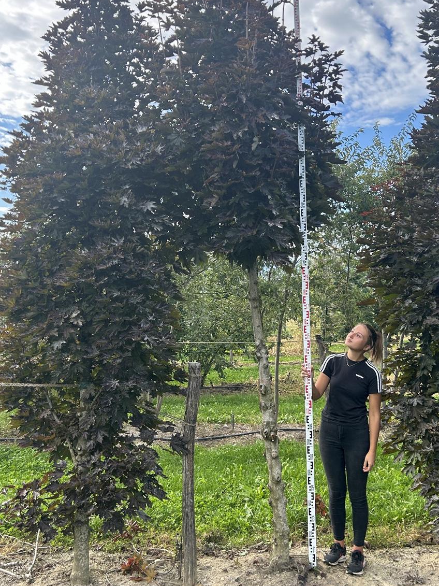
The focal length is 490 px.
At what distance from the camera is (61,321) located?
137 inches

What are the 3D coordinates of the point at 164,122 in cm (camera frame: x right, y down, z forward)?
(-41, -129, 368)

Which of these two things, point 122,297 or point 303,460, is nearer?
point 122,297

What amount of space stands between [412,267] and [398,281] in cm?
18

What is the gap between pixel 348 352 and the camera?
150 inches

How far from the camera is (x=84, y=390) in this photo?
3705mm

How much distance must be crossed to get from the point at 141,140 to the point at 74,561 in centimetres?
318

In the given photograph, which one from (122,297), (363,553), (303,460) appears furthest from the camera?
(303,460)

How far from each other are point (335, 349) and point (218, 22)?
52.1ft

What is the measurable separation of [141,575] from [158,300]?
211 centimetres

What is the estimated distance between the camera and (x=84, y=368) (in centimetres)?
359

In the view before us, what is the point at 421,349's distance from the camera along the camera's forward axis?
3796mm

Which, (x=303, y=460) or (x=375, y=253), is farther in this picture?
(x=303, y=460)

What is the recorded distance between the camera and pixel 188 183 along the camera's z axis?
3854 mm

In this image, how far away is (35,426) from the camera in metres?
3.98

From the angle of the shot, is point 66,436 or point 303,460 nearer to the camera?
point 66,436

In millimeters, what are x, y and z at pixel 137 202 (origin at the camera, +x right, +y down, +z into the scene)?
(-589, -663, 3603)

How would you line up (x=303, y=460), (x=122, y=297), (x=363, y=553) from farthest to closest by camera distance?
1. (x=303, y=460)
2. (x=363, y=553)
3. (x=122, y=297)

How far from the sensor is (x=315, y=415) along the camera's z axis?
34.0ft

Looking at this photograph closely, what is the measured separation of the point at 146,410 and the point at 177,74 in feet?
8.44

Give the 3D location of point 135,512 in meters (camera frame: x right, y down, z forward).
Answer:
(-0.58, 1.52, 3.62)

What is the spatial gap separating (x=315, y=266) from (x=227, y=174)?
20.4ft

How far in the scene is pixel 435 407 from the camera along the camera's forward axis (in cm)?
369
